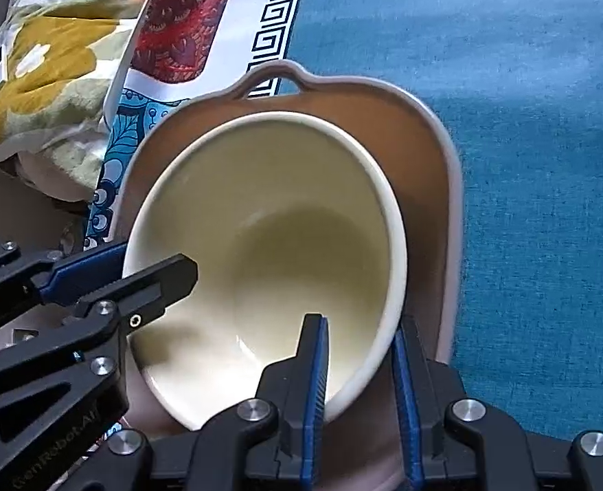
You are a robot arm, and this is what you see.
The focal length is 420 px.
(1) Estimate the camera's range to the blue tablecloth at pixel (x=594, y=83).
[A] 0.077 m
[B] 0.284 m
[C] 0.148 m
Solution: C
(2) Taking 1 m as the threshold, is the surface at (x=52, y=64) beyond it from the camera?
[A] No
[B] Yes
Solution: A
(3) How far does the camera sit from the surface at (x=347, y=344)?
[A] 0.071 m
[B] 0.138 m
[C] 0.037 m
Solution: B
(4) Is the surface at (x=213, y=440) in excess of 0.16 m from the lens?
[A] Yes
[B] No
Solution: B
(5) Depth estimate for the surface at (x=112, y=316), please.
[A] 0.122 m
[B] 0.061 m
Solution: A
